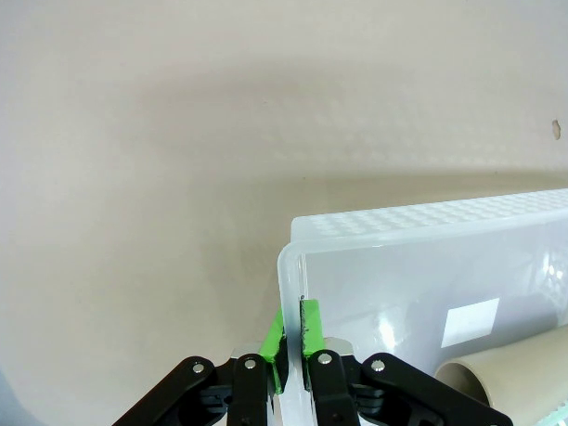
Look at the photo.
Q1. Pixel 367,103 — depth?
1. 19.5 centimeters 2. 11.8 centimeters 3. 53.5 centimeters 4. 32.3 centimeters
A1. 1

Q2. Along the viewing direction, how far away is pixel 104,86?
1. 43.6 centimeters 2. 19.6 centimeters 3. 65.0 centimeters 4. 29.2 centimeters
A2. 2

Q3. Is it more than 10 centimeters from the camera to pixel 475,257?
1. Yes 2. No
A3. 1

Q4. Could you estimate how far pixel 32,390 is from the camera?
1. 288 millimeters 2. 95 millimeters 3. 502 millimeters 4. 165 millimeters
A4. 1

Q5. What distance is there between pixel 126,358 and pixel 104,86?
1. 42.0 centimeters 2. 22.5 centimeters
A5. 2

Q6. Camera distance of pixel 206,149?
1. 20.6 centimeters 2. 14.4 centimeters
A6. 1

